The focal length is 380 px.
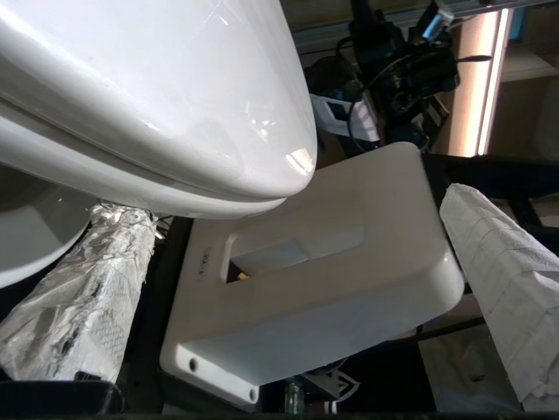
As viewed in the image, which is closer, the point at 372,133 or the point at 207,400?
the point at 207,400

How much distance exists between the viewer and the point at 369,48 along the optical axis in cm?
54.5

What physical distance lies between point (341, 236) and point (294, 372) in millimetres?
140

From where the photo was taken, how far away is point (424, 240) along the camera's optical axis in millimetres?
267

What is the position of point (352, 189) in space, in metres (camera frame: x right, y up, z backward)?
(0.065, 0.017, -0.337)

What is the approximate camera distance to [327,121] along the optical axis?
23.96 inches

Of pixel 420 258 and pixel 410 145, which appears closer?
pixel 420 258

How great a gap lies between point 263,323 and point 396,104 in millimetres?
439

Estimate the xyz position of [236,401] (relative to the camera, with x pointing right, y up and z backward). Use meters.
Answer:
(-0.042, -0.190, -0.369)

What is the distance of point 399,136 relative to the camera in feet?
2.08

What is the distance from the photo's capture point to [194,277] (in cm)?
36.0

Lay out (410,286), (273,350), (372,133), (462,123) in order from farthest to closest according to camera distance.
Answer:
(462,123)
(372,133)
(273,350)
(410,286)

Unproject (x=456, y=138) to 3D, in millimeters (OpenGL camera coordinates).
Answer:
(853, 341, -1841)

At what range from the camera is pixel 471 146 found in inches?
73.21

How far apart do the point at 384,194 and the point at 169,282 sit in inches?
8.70

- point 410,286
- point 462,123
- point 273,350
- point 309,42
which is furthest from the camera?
point 462,123

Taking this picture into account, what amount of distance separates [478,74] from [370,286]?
1.76 m

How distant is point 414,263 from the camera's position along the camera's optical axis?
0.26 metres

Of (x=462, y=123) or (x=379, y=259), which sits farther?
(x=462, y=123)

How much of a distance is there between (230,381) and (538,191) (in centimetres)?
32.9

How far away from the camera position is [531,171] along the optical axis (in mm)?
327

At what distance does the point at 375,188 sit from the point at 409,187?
0.094 ft

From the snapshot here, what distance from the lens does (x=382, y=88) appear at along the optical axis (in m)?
0.59
